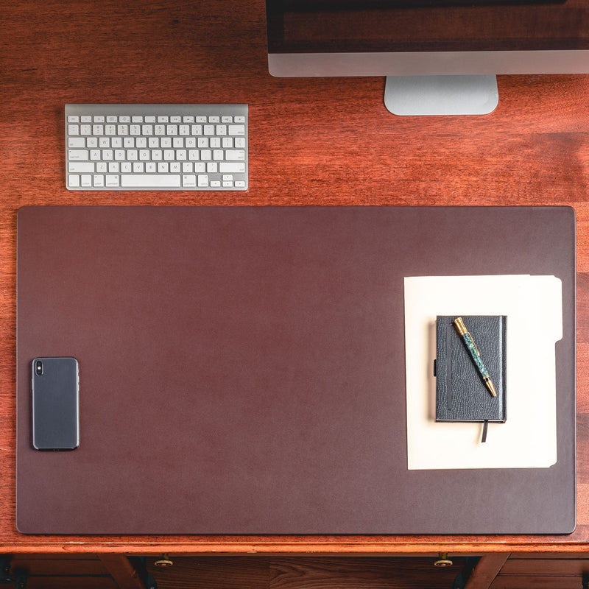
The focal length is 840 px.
**Question:** I'd like the distance from the camera to the black smartphone seen at (55, 403).
1. 0.84 m
2. 1.29 m
3. 0.55 m
4. 0.36 m
**Answer:** 2

**Question:** Please estimate how far the silver monitor stand seen at (440, 94) lies from the ballpoint pen seen at (474, 354).
1. 0.19 m
2. 0.41 m
3. 0.87 m
**Answer:** 2

**Question:** Please estimate how far the point at (78, 101) lies from the black smartphone seen at (55, 403).
1. 0.85 m
2. 0.27 m
3. 1.53 m
4. 0.48 m
**Answer:** 4

**Question:** Estimate the camera's range to the ballpoint pen seen at (474, 354).
1. 1.94 m
2. 1.27 m
**Answer:** 2

**Question:** Can you measure the black leather notebook seen at (465, 372) to the wireless keyboard seen at (157, 146)?
1. 1.20 m
2. 0.59 m
**Answer:** 2

**Question:** How far is the brown leather desk mat seen at (264, 370) from where the picture was taken?
1. 0.31 m
2. 0.63 m
3. 0.15 m
4. 1.30 m
**Answer:** 4

**Question:** What's the depth to the black leather notebook seen at (465, 372)?
1. 1.27 m
2. 0.67 m
**Answer:** 1

